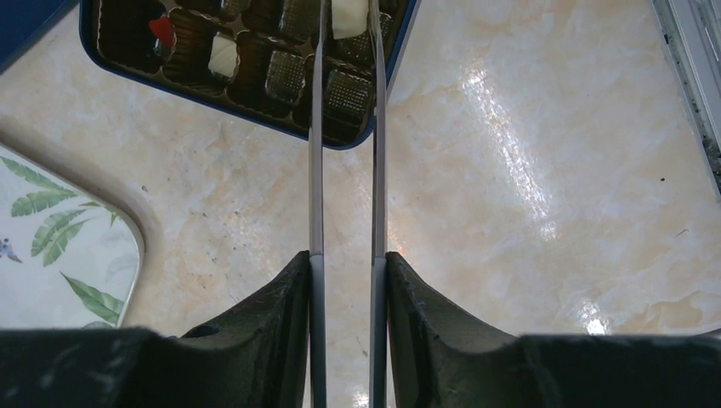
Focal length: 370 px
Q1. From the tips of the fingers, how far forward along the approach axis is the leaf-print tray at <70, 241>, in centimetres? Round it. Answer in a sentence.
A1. Measured along the approach axis, the fingertips are short of the leaf-print tray at <70, 241> by 11 cm.

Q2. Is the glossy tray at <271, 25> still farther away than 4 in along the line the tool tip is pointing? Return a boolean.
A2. true

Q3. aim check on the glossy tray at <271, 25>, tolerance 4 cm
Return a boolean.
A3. false

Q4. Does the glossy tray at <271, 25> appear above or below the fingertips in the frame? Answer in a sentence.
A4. In the frame, the glossy tray at <271, 25> is above the fingertips.

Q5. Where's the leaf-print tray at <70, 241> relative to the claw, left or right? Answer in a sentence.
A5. The leaf-print tray at <70, 241> lies to the gripper's left.

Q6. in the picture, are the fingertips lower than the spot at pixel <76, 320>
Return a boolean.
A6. False.

